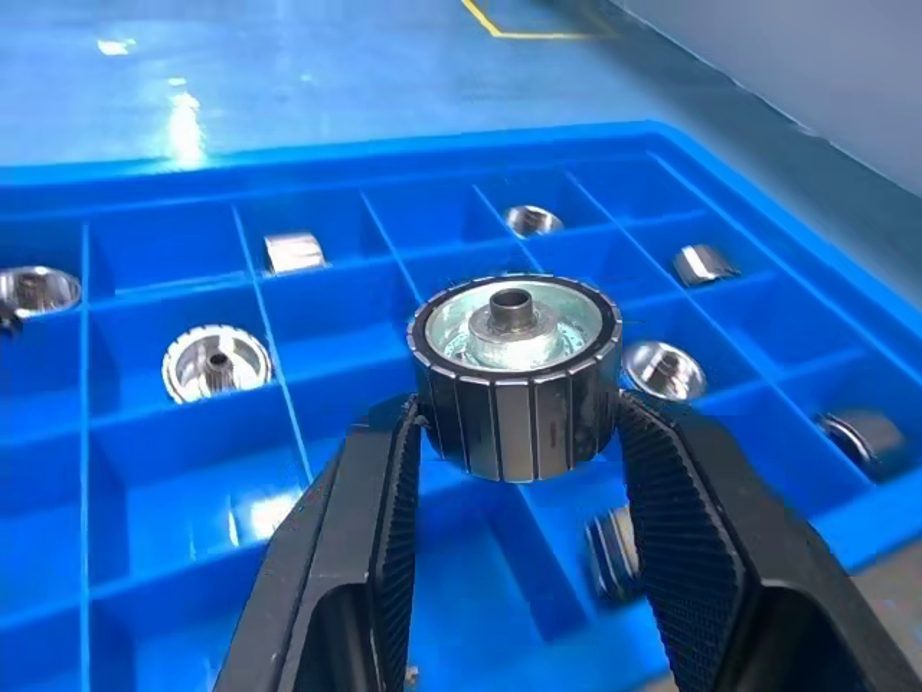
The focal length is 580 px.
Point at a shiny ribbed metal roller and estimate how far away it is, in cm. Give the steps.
Position in the image: (516, 352)
Edge pixels: (418, 377), (617, 377)
Span in pixels = 617 - 418 = 199 px
Real span ~ 3.2 cm
Distance from the camera = focal length * real span / span in pixels = 580 * 3.2 / 199 = 9.3 cm
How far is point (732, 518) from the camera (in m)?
0.064
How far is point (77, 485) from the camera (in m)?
0.176
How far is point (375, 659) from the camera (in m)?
0.062
